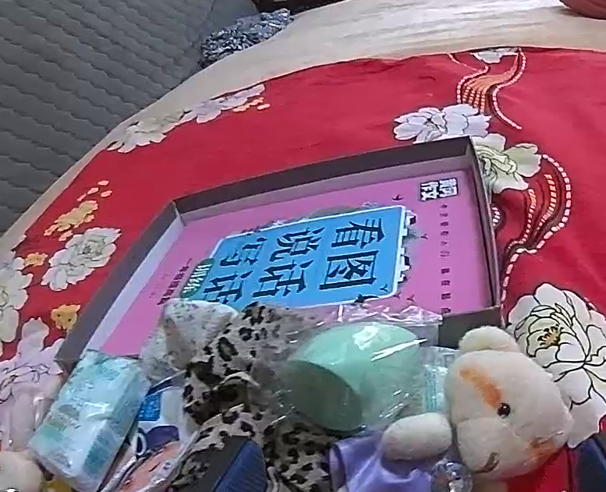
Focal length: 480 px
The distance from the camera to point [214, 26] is 59 in.
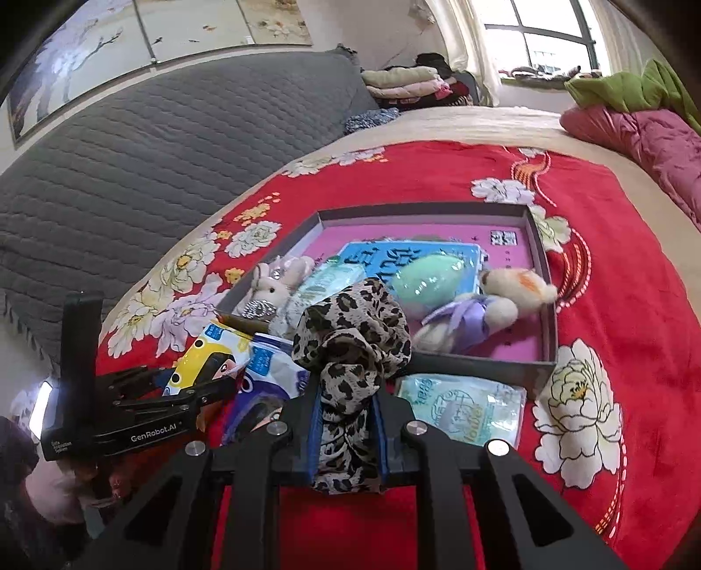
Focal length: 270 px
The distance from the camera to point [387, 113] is 47 in.
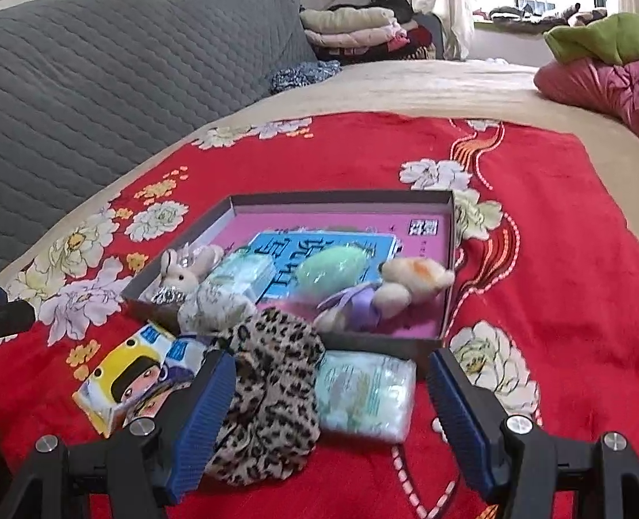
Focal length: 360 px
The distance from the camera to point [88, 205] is 25 in.
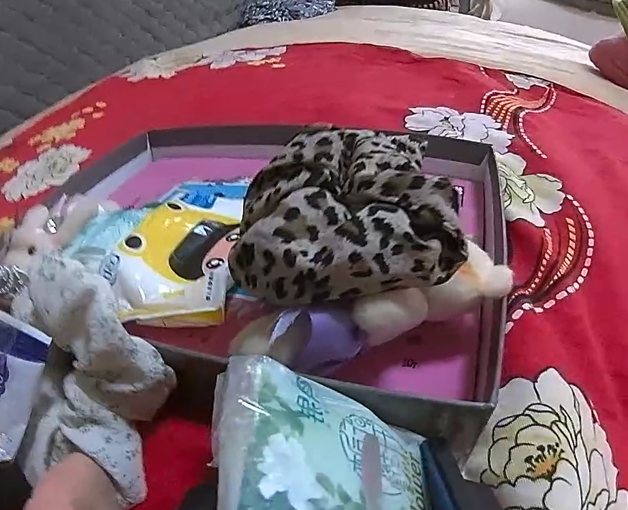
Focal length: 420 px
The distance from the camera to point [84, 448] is 5 in.
